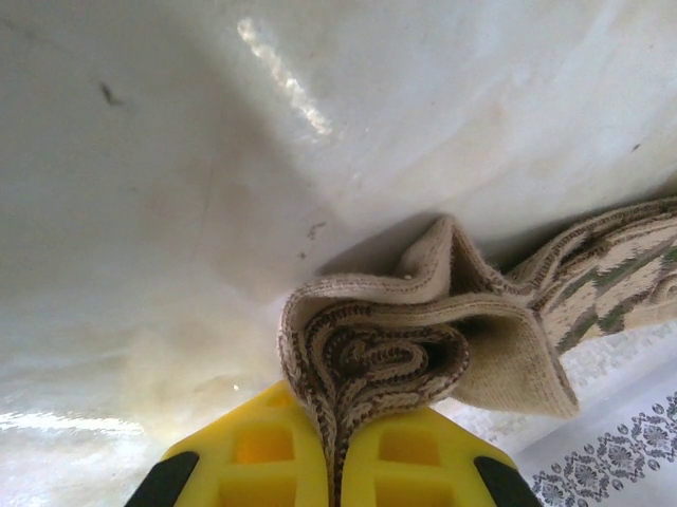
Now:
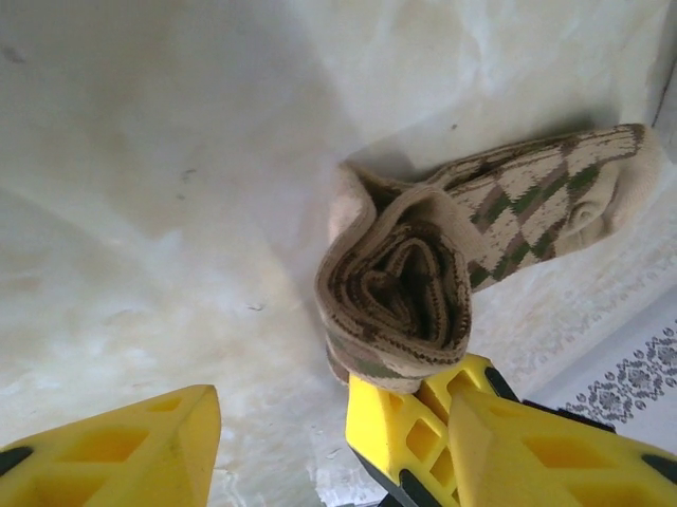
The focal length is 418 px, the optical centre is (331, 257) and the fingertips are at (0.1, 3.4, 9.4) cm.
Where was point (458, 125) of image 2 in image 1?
[640, 146]
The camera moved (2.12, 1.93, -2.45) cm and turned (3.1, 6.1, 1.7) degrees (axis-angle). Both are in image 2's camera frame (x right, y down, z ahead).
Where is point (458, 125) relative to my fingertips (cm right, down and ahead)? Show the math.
Same point in image 1: (640, 146)
Lens distortion: small
With the camera's turn undone = (640, 146) rotated by (-3.1, -6.1, -1.7) degrees = (570, 169)
Parallax in x = 570 - 458 = 112 px
Pixels from centre = 570 - 331 = 239 px
Depth = (focal length · move right - pixels from centre · move ahead) / parallax = (418 · 2.12 - 239 · (-2.45)) / 112 = (886.16 - (-585.55)) / 112 = 1471.71 / 112 = 13.1 cm
Right of the camera = (x - centre x) · depth / focal length = (458 - 331) · 13.1 / 418 = 4.0 cm
Down from the camera = (y - centre y) · depth / focal length = (125 - 257) · 13.1 / 418 = -4.1 cm
From the fingertips = (right, down, depth) - fingertips = (4.0, -4.1, 13.1) - (0.1, 3.4, 9.4) = (3.9, -7.5, 3.7) cm
Between the fingers? no
